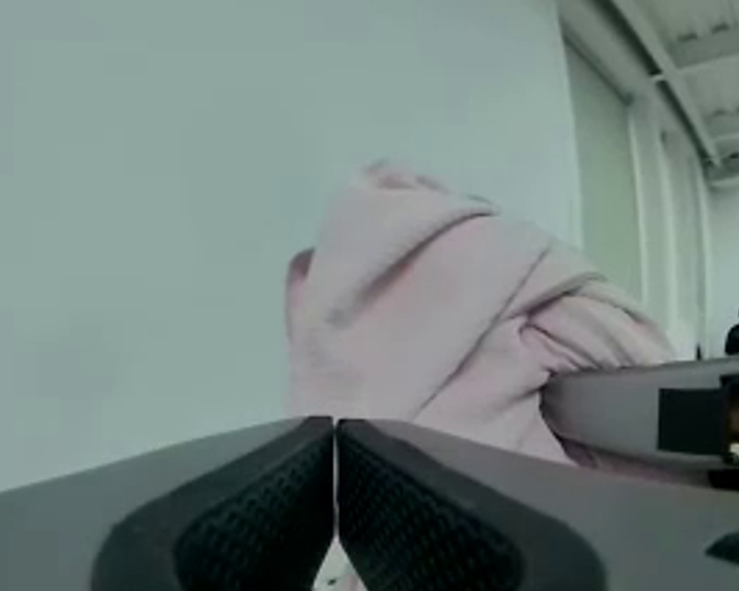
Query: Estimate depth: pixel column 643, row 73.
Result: ~228.4 centimeters
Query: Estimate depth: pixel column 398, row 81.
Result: ~80.0 centimeters
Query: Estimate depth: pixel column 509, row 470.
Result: ~8.7 centimeters
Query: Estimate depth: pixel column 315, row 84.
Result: ~66.3 centimeters
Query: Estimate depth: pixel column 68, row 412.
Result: ~44.6 centimeters
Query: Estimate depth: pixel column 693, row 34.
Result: ~217.6 centimeters
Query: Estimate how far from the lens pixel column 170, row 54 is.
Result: ~49.4 centimeters
